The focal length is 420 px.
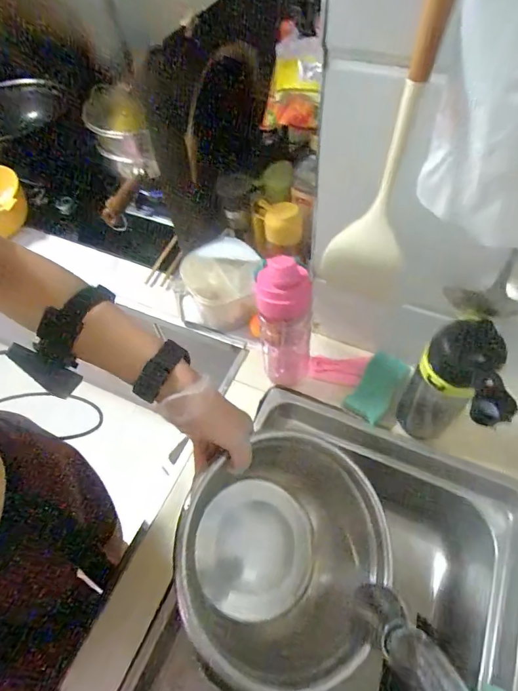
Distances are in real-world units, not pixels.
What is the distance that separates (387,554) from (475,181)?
40.1cm

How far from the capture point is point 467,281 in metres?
0.474

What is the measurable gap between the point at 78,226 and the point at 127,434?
1.760 feet

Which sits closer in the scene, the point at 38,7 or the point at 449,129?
the point at 449,129

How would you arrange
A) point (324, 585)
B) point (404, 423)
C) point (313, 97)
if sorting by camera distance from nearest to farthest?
point (324, 585), point (313, 97), point (404, 423)

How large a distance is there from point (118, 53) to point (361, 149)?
0.837 m

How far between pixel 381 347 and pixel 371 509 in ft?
0.981

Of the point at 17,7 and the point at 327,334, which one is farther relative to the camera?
the point at 17,7

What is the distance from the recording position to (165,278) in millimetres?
843

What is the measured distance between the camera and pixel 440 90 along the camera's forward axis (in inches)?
13.90

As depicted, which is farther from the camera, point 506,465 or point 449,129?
point 506,465

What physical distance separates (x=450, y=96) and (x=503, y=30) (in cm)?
6.8

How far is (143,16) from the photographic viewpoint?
90.5 cm

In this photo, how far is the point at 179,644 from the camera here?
548mm

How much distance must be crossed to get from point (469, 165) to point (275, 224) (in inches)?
14.07

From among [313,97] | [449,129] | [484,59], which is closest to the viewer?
[484,59]

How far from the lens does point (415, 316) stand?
65.2 centimetres

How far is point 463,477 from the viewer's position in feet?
2.005

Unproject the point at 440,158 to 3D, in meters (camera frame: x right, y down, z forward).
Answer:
(0.165, -0.170, 0.382)

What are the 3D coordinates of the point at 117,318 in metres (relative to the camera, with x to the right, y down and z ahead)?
(-0.138, -0.026, 0.411)

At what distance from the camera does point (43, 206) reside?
1015 millimetres

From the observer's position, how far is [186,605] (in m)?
0.412

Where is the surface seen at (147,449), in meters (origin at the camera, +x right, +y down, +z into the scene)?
(-0.280, 0.261, 1.055)
